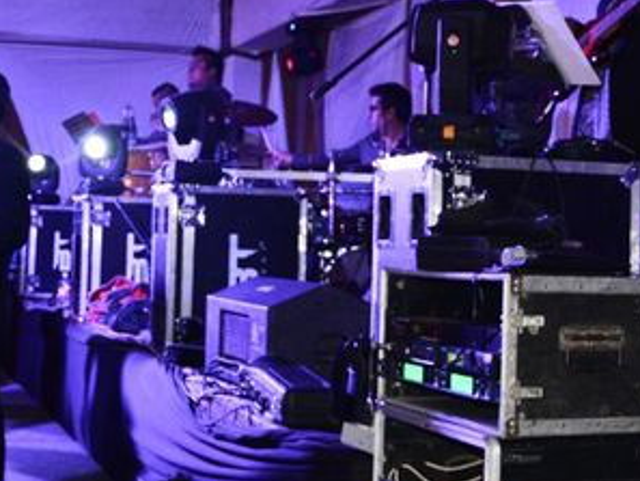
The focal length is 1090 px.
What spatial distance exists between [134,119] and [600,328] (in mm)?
6878

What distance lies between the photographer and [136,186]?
7267 mm

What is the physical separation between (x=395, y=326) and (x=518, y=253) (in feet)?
1.71

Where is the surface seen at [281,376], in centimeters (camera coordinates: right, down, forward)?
(-12, 42, 340)

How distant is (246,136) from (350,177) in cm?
200

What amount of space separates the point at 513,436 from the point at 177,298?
2857mm

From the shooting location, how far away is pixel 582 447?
225 centimetres

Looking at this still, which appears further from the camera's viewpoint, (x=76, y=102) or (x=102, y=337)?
(x=76, y=102)

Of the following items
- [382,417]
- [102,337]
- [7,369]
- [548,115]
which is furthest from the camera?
[7,369]

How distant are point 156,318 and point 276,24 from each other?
13.4 ft

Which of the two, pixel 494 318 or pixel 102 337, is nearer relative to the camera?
pixel 494 318

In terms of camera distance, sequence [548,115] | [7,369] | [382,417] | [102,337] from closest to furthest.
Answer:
[382,417] < [548,115] < [102,337] < [7,369]

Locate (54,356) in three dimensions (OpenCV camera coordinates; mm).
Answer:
(-1546, 682, 6287)

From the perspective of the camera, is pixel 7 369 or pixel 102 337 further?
pixel 7 369

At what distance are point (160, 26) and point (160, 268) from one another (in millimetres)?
4825

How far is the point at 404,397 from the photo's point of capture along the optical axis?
2606 mm

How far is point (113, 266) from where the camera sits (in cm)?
667

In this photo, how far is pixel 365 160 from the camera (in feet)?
20.3

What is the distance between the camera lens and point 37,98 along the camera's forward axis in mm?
9256

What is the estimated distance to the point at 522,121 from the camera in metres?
2.99

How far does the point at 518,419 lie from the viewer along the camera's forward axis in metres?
2.17

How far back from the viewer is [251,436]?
3.23m

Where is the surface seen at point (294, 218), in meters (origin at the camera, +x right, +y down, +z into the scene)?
(-0.12, -0.10, 5.09)
